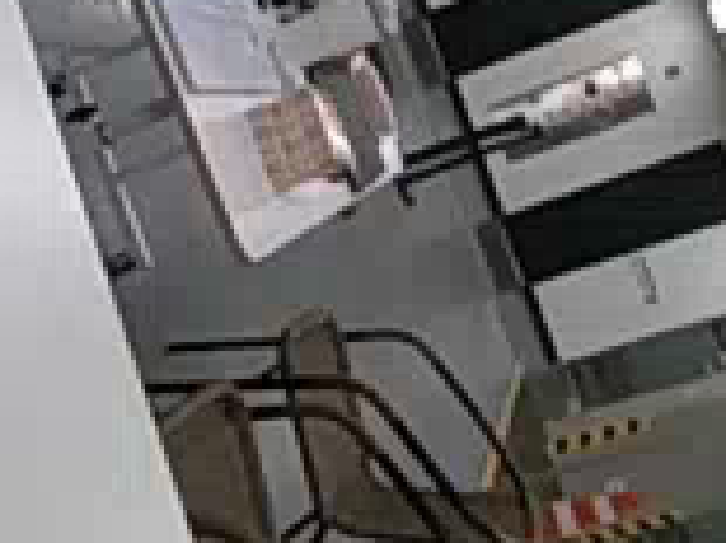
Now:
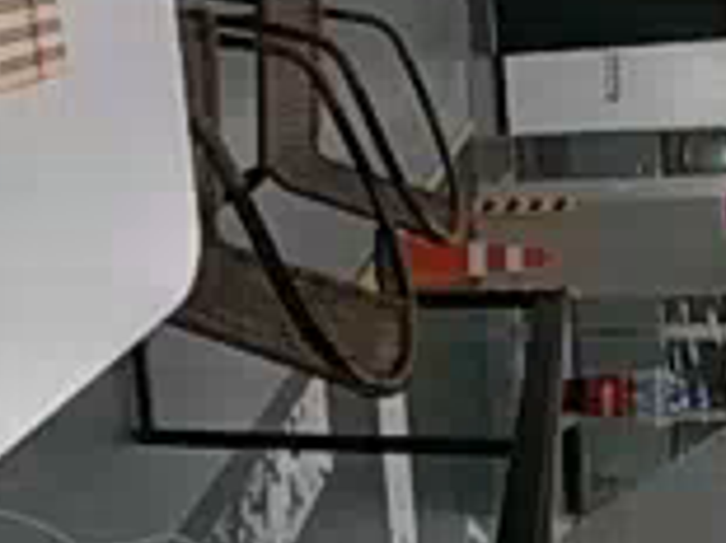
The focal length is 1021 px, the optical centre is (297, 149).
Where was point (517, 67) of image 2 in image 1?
[548, 293]
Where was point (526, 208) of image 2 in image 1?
[601, 438]
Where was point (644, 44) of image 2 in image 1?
[663, 240]
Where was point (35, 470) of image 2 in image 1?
out of view
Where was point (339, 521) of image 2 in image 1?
out of view
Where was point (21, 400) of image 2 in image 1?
out of view
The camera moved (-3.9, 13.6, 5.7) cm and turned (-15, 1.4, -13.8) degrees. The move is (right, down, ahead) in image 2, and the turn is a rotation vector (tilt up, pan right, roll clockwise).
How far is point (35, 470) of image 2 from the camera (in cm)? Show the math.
In image 1: out of view, so can't triangulate
Depth ≈ 209.7 cm
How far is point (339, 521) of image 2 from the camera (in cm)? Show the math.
In image 1: out of view, so can't triangulate
Depth ≈ 393.3 cm
